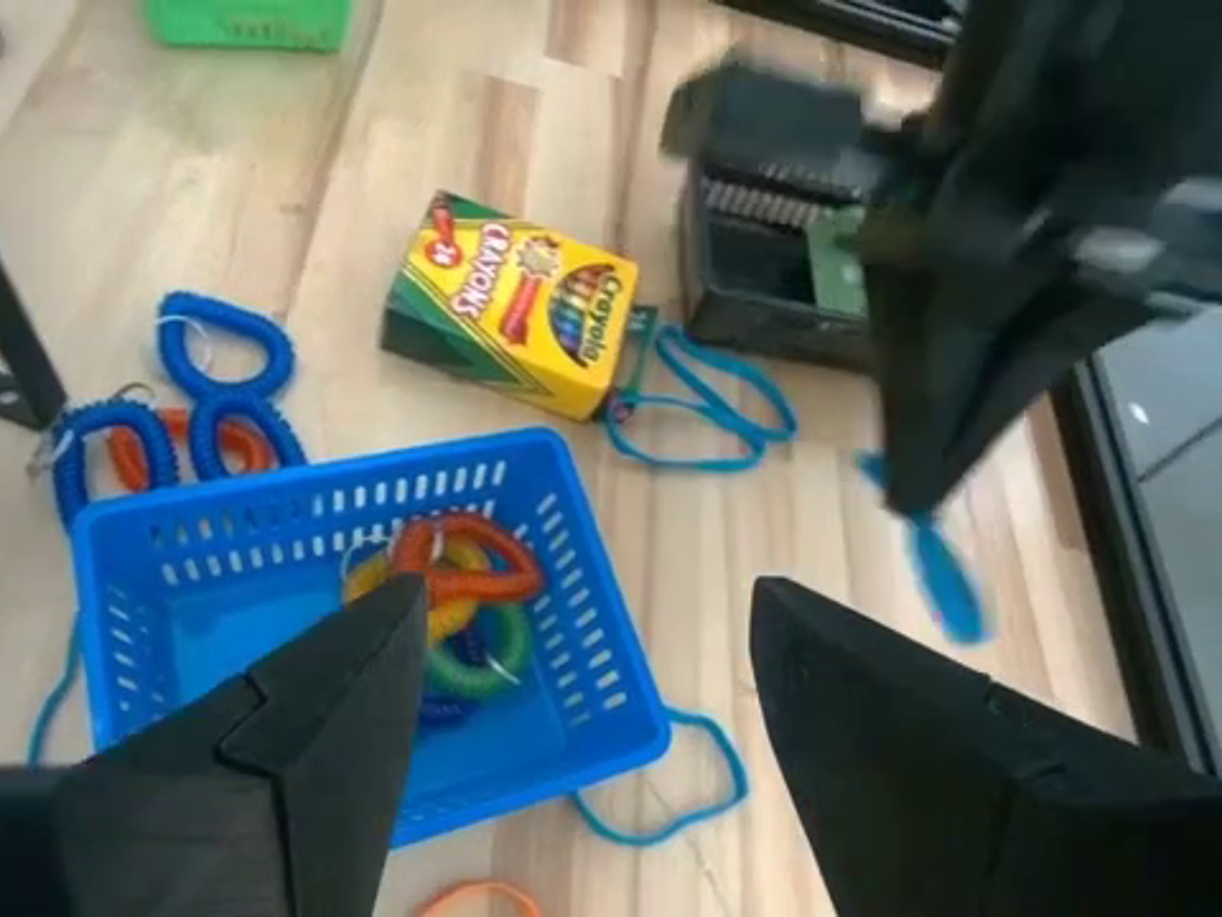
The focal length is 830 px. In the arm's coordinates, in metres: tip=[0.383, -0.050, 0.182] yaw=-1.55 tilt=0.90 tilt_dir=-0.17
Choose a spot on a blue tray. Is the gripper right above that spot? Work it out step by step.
Blue tray: pixel (260, 625)
Going straight down, the gripper lands at: (437, 791)
Error right in the image ≈ -0.062 m
Error up in the image ≈ 0.054 m
Image right, in the arm's axes = (cos(yaw), sin(yaw)) = (cos(-1.55), sin(-1.55)) = (0.021, -1.000)
Image up, in the arm's axes = (-sin(yaw), cos(yaw)) = (1.000, 0.021)
Move = error right × image right + error up × image up = -0.062 × (0.021, -1.000) + 0.054 × (1.000, 0.021) = (0.053, 0.063) m
Goal = tip + move = (0.383, -0.050) + (0.053, 0.063) = (0.436, 0.013) m
Length of the move = √(0.053² + 0.063²) = 0.082 m
Lined up (within 0.02 m)? 0.082 ≥ 0.02, so no
